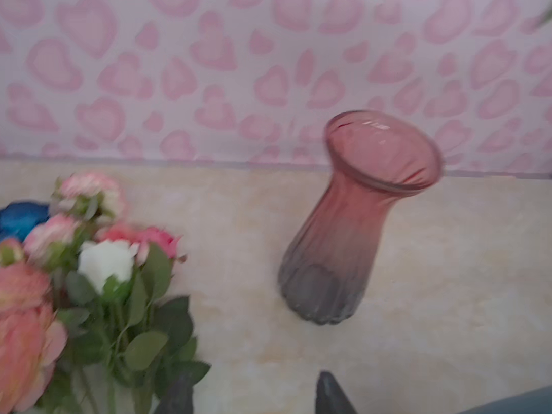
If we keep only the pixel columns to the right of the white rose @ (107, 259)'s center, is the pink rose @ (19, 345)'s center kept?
No
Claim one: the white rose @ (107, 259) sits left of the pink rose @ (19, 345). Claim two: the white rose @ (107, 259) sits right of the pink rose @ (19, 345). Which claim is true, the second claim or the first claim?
The second claim
